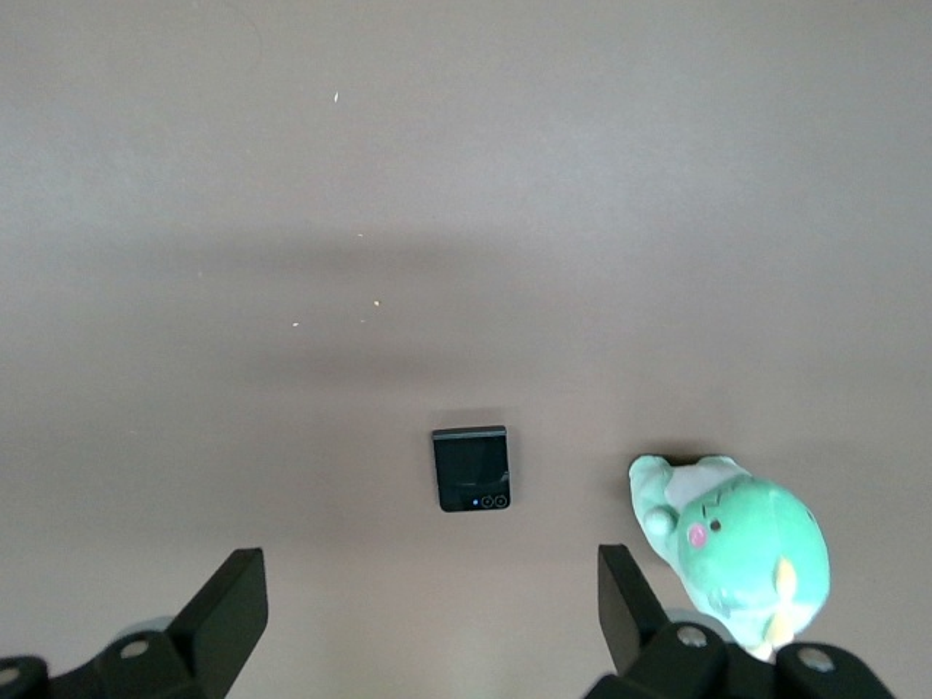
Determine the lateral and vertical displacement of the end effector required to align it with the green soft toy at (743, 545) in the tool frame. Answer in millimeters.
Right by 203 millimeters, down by 100 millimeters.
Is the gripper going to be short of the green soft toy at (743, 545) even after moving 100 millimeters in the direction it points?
Yes.
